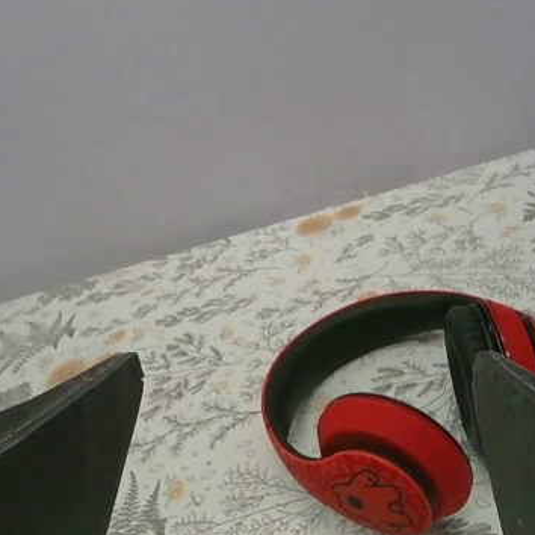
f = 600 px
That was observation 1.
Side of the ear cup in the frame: right.
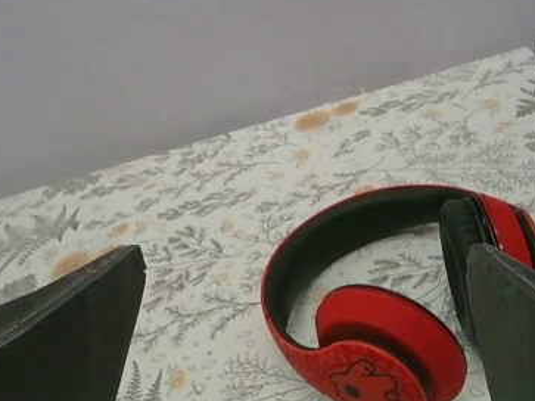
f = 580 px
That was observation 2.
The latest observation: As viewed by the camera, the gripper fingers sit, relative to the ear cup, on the left.
